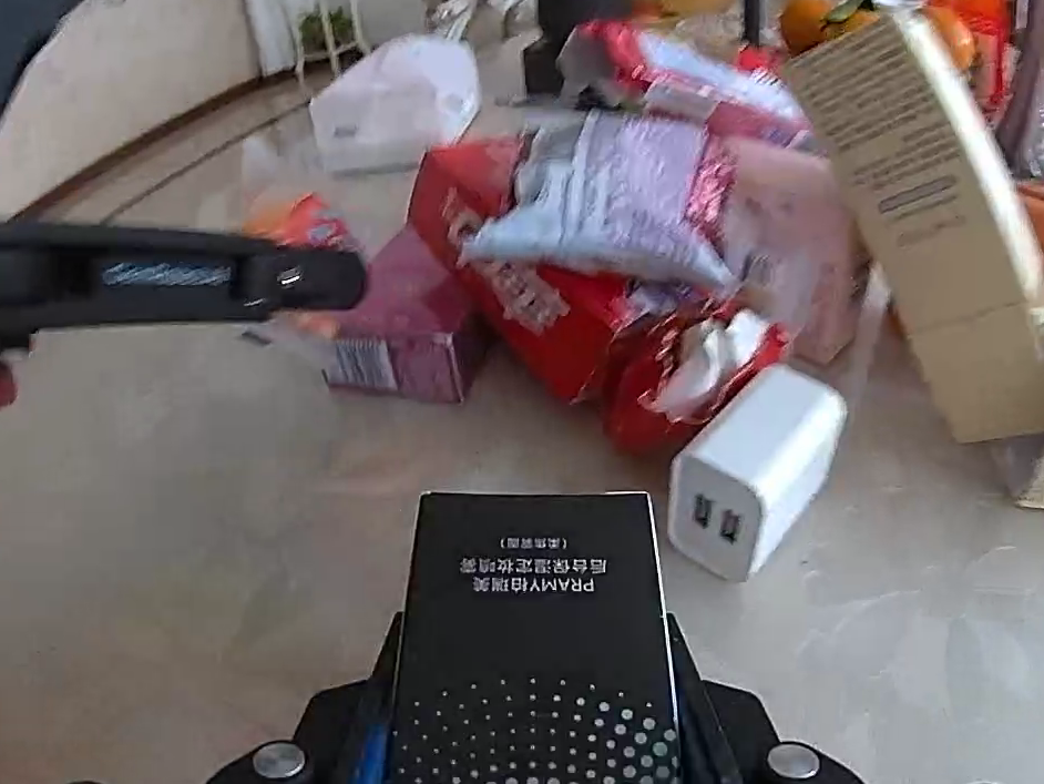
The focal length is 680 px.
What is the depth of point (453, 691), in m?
0.09
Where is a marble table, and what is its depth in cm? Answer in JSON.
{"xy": [1023, 729], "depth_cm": 12.7}
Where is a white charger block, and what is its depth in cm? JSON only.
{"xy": [753, 467], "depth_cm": 15.0}
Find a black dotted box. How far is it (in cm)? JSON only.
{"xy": [536, 683], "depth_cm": 8.8}
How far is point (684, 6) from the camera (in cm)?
58.6
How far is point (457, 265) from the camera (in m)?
0.23
